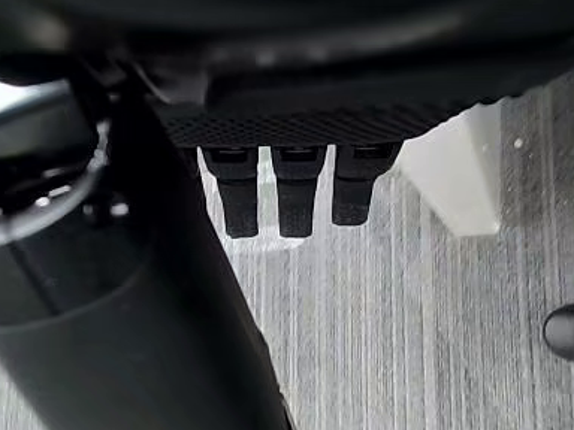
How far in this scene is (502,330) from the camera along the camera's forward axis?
55.5 cm

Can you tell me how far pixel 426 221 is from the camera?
63.2 centimetres

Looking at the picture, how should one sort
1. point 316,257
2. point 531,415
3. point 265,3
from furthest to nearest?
point 316,257 > point 531,415 > point 265,3

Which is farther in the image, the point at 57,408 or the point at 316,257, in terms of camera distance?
the point at 316,257

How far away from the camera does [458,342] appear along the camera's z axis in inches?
22.75

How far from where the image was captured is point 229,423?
5.9 centimetres

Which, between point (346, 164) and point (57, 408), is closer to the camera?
point (57, 408)

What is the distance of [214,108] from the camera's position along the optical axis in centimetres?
6.4

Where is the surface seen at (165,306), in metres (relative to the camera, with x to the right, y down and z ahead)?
(-0.014, 0.011, 0.051)

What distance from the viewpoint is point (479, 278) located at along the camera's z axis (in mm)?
583

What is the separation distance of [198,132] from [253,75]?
0.105 feet

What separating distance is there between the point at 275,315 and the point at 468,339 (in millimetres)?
289

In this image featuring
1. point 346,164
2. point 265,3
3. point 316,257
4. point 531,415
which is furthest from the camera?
point 316,257

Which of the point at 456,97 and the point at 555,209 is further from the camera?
the point at 555,209

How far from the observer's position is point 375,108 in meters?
0.079

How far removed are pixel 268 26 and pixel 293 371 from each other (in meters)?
0.685

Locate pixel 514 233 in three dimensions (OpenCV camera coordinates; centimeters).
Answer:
(28.0, 2.5, 57.4)

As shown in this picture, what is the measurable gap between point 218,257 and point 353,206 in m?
0.116

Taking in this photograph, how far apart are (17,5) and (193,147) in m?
0.050

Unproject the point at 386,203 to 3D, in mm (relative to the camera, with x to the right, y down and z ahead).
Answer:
(142, -14, 668)

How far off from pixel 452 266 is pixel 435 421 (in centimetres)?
20.3

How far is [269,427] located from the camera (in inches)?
2.57

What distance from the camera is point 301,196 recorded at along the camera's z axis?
164 millimetres
